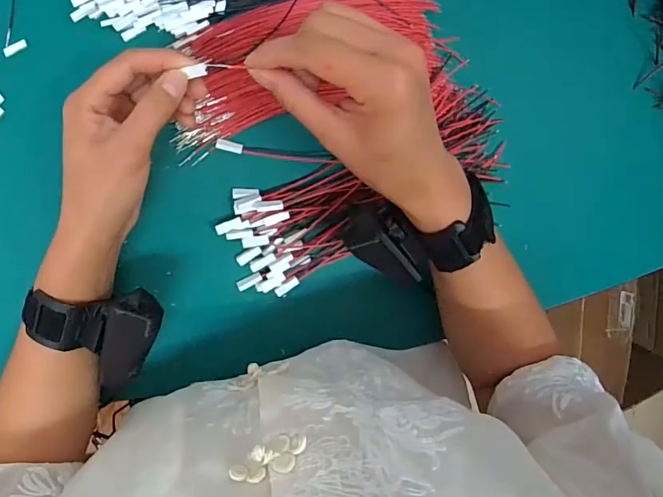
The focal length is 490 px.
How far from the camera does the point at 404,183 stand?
10.67 inches

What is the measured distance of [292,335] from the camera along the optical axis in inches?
15.00

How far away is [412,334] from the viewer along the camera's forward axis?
417 millimetres

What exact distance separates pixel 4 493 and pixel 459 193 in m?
0.344

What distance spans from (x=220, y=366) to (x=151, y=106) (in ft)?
0.685

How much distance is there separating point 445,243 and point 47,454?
0.302 m

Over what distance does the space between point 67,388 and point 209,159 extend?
192 millimetres

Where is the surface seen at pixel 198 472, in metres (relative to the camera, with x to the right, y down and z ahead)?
(-0.064, 0.120, 0.237)

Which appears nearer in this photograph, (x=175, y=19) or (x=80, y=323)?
(x=80, y=323)

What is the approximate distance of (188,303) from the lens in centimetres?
35.2

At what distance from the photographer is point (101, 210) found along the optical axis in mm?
257

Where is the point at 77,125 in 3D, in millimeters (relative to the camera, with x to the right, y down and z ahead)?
(-140, -72, 245)

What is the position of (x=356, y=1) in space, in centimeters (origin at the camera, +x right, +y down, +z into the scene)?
(3.2, -19.1, 35.7)

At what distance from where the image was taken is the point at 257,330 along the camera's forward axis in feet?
1.215

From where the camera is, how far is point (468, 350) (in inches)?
14.21

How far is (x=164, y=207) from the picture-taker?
0.346 metres

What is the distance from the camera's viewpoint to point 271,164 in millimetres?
354

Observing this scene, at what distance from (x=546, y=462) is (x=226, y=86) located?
1.034 ft

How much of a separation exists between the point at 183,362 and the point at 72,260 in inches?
5.18
